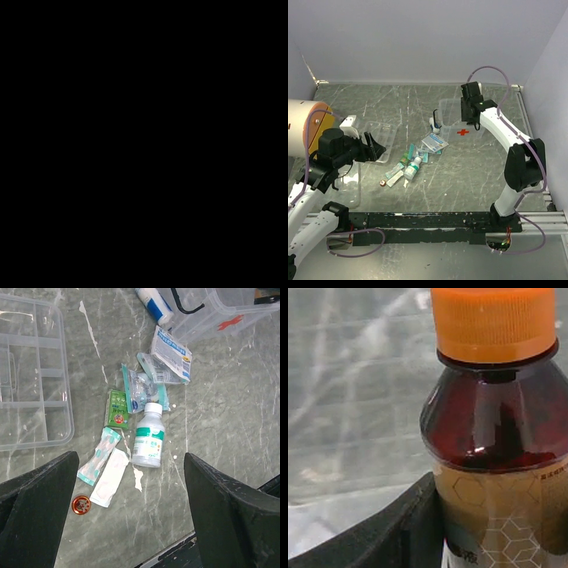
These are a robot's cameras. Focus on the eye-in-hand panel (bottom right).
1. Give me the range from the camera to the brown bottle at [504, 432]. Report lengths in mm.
Approximately 109 mm
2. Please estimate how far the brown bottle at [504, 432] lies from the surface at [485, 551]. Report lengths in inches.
Approximately 1.4 in
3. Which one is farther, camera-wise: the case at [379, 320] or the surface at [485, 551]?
The case at [379, 320]
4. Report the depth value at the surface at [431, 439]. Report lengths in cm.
Approximately 12.0 cm
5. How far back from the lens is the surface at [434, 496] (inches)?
Approximately 5.1 in
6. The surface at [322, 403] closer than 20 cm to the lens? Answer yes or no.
No
